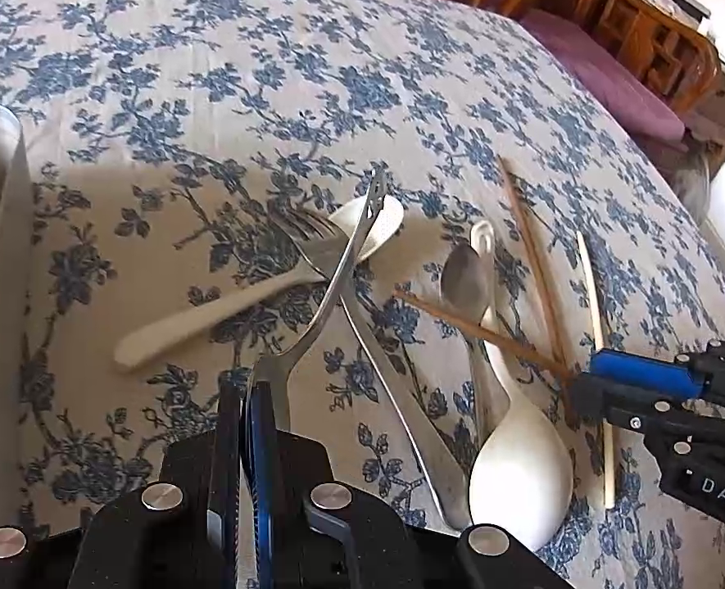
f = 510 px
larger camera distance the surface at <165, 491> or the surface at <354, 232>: surface at <354, 232>
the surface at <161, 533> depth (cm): 6.9
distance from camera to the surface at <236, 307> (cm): 20.5
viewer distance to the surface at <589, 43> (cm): 114.1
